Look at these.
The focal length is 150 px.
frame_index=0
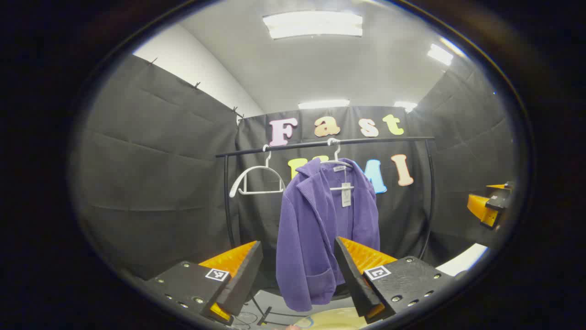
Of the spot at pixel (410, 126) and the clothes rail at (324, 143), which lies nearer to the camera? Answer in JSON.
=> {"value": "clothes rail at (324, 143)"}
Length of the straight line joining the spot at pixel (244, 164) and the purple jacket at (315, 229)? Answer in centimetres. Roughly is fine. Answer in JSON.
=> {"value_cm": 113}
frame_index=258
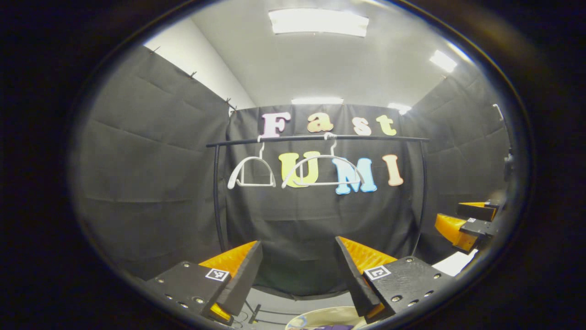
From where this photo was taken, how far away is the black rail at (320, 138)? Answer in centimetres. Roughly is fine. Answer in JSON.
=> {"value_cm": 56}
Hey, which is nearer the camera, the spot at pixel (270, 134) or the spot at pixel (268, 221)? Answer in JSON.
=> {"value": "spot at pixel (268, 221)"}
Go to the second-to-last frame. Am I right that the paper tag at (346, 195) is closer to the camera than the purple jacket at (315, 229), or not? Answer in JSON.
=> {"value": false}
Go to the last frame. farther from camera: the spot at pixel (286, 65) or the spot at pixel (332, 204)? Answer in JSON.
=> {"value": "spot at pixel (286, 65)"}
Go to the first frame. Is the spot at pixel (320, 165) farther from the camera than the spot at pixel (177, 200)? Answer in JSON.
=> {"value": false}
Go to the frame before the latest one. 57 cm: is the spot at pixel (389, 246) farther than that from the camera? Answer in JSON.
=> {"value": true}
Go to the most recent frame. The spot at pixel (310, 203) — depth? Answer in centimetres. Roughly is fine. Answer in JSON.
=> {"value_cm": 100}
